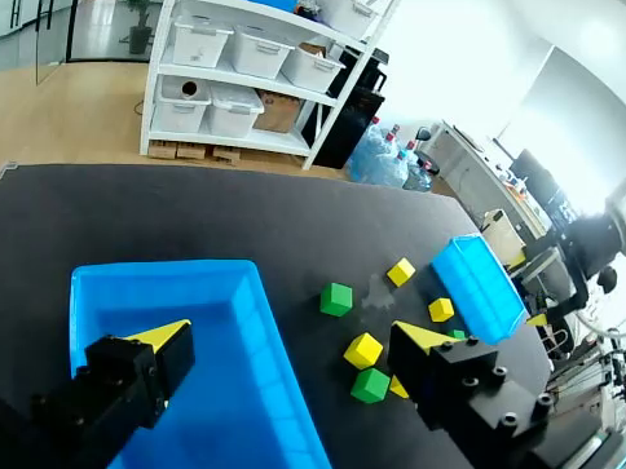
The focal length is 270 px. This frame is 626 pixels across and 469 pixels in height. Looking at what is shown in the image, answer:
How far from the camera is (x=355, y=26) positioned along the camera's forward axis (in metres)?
1.173

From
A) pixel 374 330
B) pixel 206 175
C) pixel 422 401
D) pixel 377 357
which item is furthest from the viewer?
pixel 206 175

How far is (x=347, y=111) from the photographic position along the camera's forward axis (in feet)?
5.526

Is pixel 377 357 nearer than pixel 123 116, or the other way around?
pixel 377 357

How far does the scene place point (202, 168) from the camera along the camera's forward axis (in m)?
0.404

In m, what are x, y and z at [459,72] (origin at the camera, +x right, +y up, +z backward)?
(1.568, 1.644, -2.162)

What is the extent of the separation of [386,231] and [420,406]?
1.518 ft

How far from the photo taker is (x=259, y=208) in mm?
405

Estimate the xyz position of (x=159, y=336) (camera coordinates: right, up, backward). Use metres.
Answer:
(-0.055, -0.038, -0.083)

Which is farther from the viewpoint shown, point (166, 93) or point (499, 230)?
point (499, 230)

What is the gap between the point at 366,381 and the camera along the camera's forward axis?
269 mm

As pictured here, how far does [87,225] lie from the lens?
0.250 m

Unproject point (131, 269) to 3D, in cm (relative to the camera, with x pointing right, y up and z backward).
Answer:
(-15.1, -3.1, -19.0)

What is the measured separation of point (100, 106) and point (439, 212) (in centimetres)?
222.4

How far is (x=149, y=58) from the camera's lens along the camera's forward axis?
82.06 inches

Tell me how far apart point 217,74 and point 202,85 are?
0.460 feet

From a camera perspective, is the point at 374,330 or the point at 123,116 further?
the point at 123,116

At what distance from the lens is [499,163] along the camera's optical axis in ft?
8.160

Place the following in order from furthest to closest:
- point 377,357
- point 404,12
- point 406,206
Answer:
1. point 404,12
2. point 406,206
3. point 377,357

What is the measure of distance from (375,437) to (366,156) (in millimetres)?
1876

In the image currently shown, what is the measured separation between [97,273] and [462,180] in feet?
11.265

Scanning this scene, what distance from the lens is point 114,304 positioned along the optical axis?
20.6 cm

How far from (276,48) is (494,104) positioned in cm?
299.9
